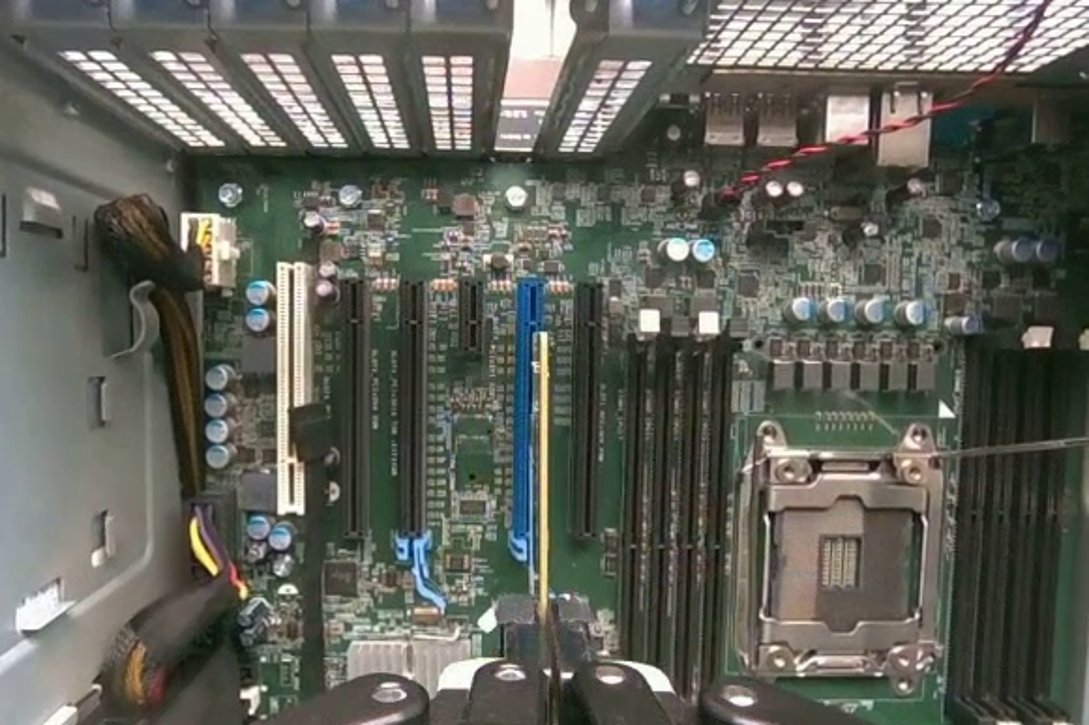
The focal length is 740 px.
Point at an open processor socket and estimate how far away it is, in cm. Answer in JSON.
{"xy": [836, 555], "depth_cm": 27.0}
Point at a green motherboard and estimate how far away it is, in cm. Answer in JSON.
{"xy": [450, 473], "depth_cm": 26.7}
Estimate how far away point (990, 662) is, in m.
0.272
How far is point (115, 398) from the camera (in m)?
0.214
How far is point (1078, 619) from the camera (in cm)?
27.3
